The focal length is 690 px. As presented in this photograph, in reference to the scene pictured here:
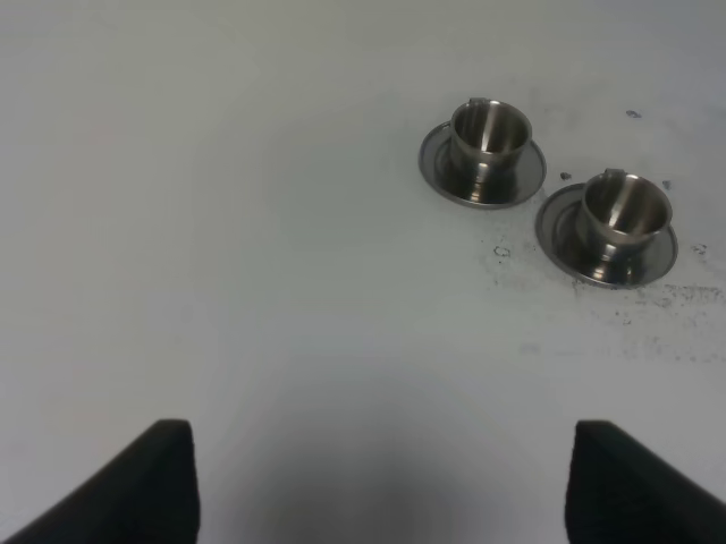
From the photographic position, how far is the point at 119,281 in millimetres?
433

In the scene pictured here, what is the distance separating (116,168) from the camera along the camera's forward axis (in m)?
0.495

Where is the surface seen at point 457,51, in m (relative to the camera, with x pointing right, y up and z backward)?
(0.079, 0.200, -0.616)

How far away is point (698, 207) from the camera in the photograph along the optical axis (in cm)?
51.1

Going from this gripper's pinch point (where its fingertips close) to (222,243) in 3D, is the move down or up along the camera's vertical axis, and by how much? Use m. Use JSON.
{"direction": "up", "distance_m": 0.052}

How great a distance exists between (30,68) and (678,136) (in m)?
0.527

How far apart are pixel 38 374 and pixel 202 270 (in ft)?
0.366

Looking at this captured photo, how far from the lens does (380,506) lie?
0.356m

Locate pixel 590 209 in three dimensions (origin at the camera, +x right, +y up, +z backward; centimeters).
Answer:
(14.9, 4.5, -46.5)

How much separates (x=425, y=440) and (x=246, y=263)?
16.4cm

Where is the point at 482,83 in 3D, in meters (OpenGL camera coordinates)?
(0.097, 0.165, -0.589)

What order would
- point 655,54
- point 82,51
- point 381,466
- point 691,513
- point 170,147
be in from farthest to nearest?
point 655,54, point 82,51, point 170,147, point 381,466, point 691,513

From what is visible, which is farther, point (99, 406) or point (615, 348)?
point (615, 348)

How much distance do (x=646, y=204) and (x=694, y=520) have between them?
40.5 cm

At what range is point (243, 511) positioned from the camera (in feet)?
1.148

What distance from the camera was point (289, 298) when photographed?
434mm

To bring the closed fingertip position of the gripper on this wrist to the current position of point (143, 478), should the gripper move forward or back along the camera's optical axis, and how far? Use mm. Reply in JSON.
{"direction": "back", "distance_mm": 27}

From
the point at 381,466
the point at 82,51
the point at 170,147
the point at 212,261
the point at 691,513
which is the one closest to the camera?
the point at 691,513

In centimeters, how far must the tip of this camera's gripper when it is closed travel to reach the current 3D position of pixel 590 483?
3.5

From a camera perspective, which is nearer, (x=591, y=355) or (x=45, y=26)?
(x=591, y=355)

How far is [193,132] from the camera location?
20.65 inches

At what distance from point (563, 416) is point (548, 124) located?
0.871 ft

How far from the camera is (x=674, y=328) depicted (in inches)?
17.28

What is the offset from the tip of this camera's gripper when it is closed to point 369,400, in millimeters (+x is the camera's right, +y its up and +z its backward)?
(-3, -41, -269)

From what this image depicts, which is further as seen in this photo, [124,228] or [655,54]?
[655,54]

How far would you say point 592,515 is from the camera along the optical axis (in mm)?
112

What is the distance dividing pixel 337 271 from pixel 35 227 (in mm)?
200
